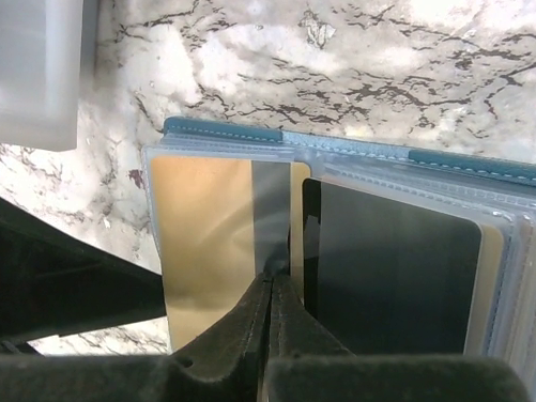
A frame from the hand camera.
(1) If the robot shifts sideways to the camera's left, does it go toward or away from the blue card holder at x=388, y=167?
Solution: Away from.
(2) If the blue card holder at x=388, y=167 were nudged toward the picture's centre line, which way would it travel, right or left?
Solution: Left.
